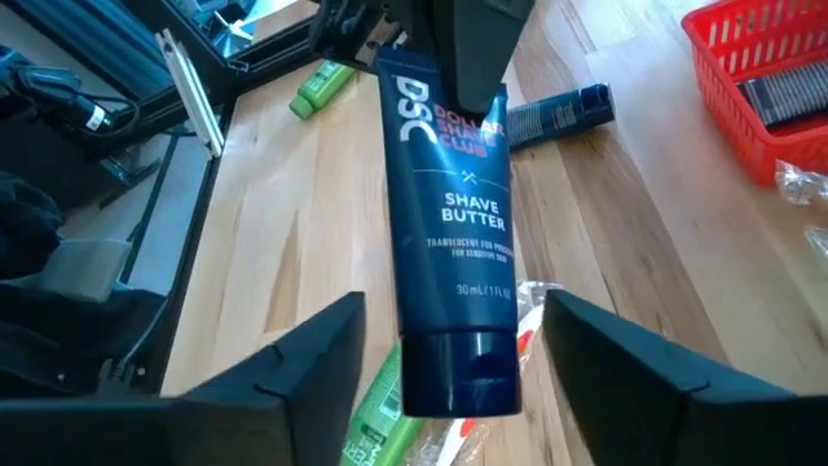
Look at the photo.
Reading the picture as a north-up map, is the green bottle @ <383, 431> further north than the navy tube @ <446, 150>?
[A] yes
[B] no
B
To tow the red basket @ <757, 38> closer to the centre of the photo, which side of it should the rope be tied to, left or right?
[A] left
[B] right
A
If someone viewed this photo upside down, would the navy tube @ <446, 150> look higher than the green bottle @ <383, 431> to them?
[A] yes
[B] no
B
